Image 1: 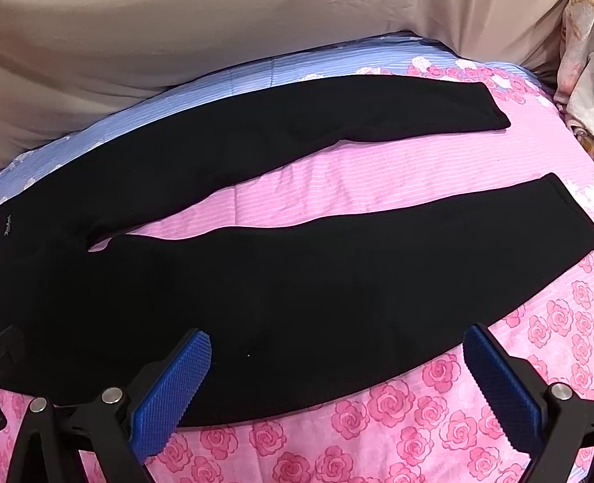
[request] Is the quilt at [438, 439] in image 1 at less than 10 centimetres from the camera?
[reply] no
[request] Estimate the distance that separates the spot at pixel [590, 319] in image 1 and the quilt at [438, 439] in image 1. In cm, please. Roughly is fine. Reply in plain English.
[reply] The distance of the spot at pixel [590, 319] in image 1 from the quilt at [438, 439] in image 1 is about 20 centimetres.
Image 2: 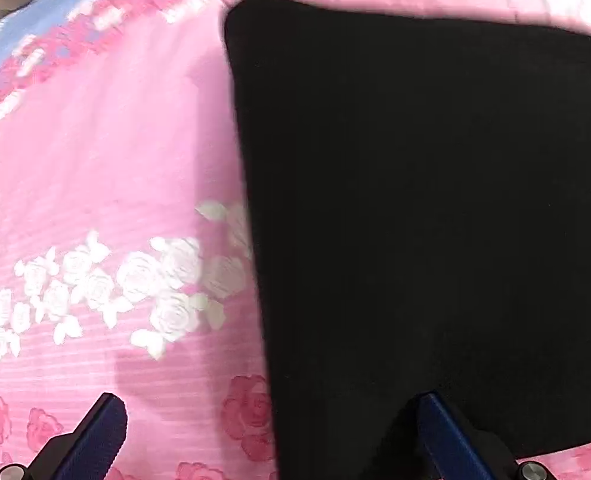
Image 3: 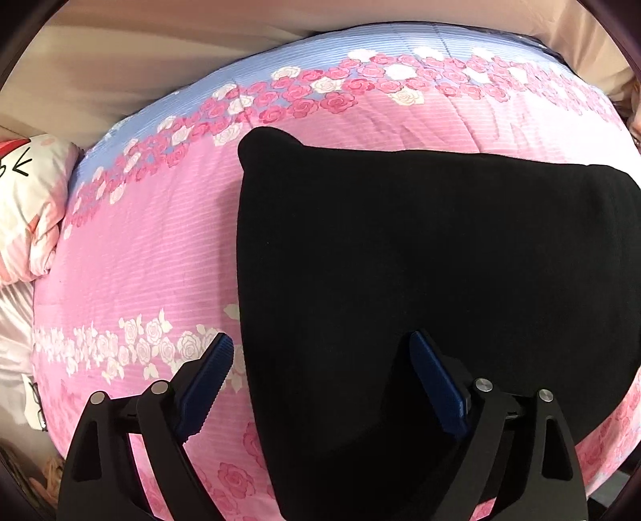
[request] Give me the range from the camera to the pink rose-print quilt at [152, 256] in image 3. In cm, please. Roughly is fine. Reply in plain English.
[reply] The depth at the pink rose-print quilt at [152, 256] in image 3 is 19 centimetres.
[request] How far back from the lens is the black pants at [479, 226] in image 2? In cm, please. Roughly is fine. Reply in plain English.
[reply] The estimated depth of the black pants at [479, 226] in image 2 from the camera is 13 centimetres.
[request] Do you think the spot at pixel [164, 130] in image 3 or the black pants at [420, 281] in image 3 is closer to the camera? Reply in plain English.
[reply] Depth-wise, of the spot at pixel [164, 130] in image 3 and the black pants at [420, 281] in image 3, the nearer is the black pants at [420, 281] in image 3.
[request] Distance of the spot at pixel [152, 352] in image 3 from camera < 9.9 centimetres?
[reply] no
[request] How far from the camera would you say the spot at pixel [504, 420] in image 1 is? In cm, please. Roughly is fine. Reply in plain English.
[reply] The range from the camera to the spot at pixel [504, 420] in image 1 is 6 centimetres.
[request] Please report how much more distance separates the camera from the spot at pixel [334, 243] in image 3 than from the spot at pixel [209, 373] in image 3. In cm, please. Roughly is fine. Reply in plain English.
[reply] Seen from the camera, the spot at pixel [334, 243] in image 3 lies further off than the spot at pixel [209, 373] in image 3 by about 5 centimetres.
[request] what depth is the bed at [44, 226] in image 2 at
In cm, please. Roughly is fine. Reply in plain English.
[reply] Relative to the camera, the bed at [44, 226] in image 2 sits at a depth of 19 centimetres.
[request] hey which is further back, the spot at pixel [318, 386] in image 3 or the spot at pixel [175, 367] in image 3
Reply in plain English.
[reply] Of the pair the spot at pixel [318, 386] in image 3 and the spot at pixel [175, 367] in image 3, the one farther out is the spot at pixel [175, 367] in image 3.
